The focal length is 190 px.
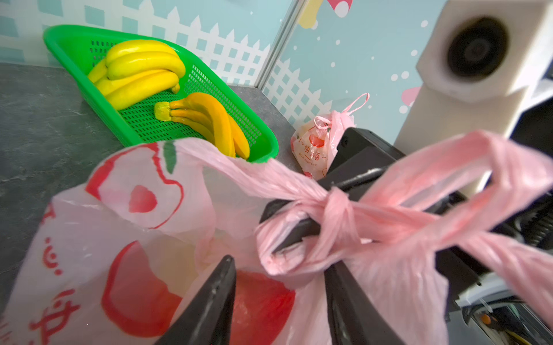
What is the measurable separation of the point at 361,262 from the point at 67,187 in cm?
37.5

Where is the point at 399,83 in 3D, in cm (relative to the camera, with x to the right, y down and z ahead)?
(36.2, -23.6, 58.0)

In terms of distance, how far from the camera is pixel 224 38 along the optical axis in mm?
622

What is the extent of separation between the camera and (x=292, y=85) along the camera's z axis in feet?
2.609

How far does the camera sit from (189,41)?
0.556 metres

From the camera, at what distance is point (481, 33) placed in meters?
0.071

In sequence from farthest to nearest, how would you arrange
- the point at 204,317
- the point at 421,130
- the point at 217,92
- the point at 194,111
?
the point at 217,92
the point at 194,111
the point at 421,130
the point at 204,317

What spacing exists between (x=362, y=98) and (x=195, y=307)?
708 millimetres

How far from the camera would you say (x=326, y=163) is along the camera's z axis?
0.522m

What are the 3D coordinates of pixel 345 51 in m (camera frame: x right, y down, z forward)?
(0.223, -0.365, 0.651)

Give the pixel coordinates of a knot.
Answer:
(337, 206)

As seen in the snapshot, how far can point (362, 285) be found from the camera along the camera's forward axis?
75mm

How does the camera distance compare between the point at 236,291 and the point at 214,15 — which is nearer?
the point at 236,291

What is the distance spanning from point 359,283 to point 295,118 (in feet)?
2.556

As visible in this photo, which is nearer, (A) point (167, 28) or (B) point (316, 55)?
(A) point (167, 28)

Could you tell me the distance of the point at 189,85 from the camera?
1.661ft

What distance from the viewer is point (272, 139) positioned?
44.1 centimetres

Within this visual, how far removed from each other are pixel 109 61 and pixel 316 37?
2.042 ft
